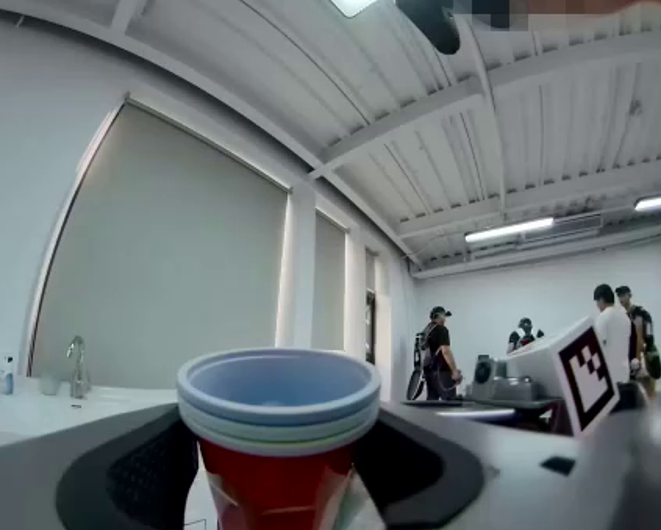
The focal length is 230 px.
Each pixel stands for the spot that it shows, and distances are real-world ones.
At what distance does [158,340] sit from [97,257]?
523 millimetres

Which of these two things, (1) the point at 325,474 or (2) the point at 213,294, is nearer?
(1) the point at 325,474

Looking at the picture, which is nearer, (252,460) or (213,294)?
(252,460)

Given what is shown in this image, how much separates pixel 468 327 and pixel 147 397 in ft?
14.224

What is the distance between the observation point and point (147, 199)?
103.8cm

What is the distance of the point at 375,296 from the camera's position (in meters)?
3.219

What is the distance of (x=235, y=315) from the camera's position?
1392 mm

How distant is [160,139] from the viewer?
1147 millimetres

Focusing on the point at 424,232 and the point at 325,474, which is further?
the point at 424,232

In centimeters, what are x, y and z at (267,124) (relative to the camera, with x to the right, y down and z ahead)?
(-40.9, -103.1, 155.0)

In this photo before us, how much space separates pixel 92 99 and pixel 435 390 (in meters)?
4.104

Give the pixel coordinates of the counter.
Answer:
(10, 413)

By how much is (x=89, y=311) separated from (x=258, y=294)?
105.5 centimetres

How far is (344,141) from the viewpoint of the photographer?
6.359 feet

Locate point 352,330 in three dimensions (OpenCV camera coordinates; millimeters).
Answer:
(240, 677, 2425)

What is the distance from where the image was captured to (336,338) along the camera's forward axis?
2.287 metres

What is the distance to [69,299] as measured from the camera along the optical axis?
0.631 meters

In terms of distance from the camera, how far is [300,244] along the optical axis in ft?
6.043
